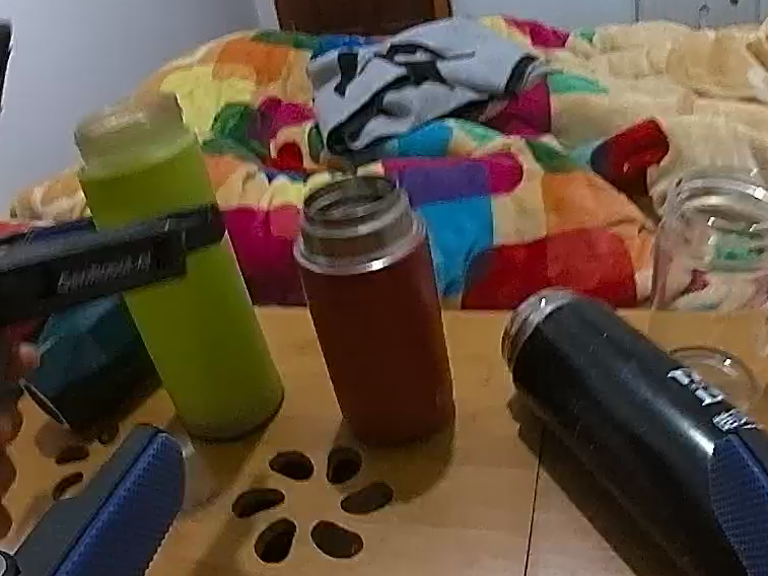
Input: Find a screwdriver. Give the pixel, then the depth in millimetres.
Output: I can't find the screwdriver in this picture.
Input: Any cluttered bed in view?
Output: yes
Input: Point to the red-brown flask, then give the depth in millimetres.
Output: 378,329, 270mm
Input: Find a black flask. Give the pixel, then the depth in millimetres.
Output: 659,458, 221mm
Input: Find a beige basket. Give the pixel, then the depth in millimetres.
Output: This photo doesn't show any beige basket.
